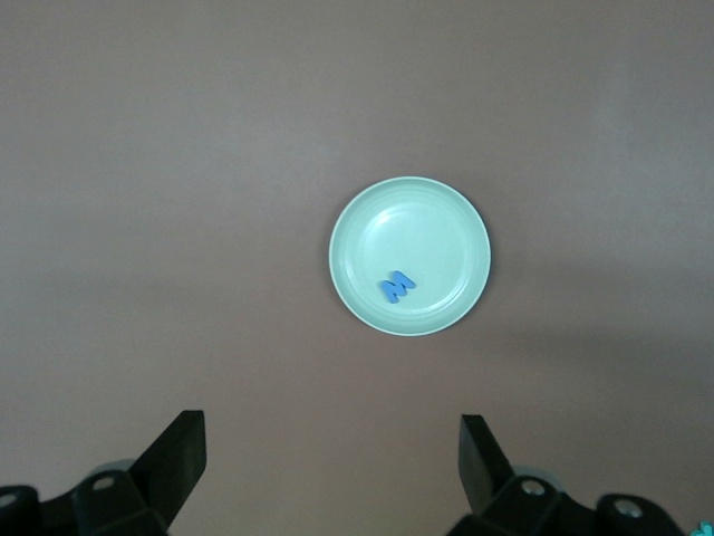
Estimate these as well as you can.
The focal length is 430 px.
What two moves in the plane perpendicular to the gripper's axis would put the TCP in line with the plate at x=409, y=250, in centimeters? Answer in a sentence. To line the gripper up with the plate at x=409, y=250 in its own frame, it should move 7.3 cm right and 5.6 cm up.
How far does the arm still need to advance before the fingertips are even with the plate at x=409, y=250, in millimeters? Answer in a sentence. To be level with the plate at x=409, y=250, the gripper must still advance 400 mm.
